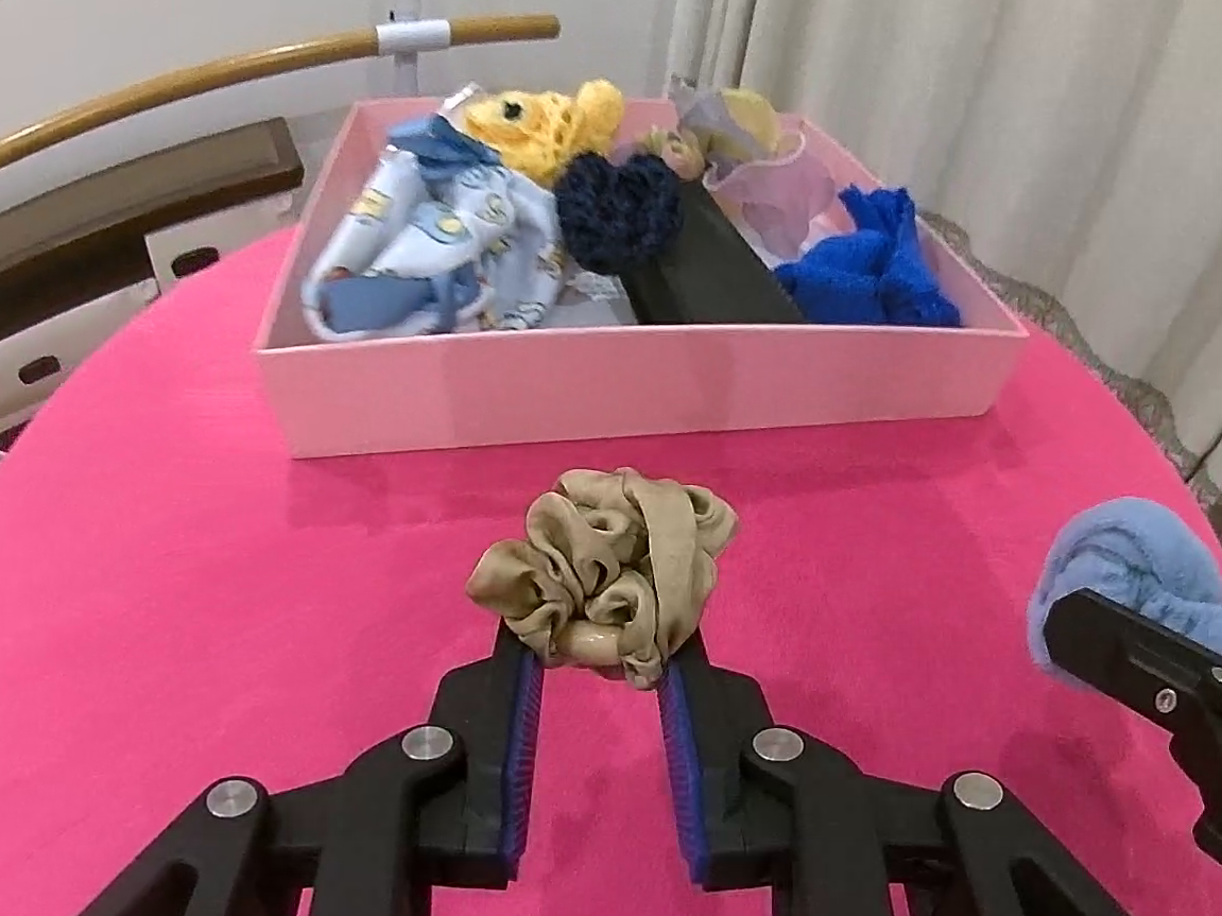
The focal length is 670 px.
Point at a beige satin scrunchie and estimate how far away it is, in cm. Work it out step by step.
Position in the image: (608, 574)
Endpoints: (558, 665), (636, 472)
Span in pixels = √((636 - 558)² + (665 - 472)²) = 208 px
Physical span ≈ 3.5 cm
Depth = focal length · physical span / span in pixels = 670 · 3.5 / 208 = 11.3 cm
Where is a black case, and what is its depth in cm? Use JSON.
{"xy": [704, 277], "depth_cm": 26.8}
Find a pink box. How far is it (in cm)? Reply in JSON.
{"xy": [646, 389], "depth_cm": 23.2}
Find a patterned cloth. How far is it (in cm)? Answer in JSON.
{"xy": [444, 240], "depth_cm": 22.6}
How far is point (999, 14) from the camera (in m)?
0.80
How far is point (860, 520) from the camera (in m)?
0.23
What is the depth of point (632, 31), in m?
1.52
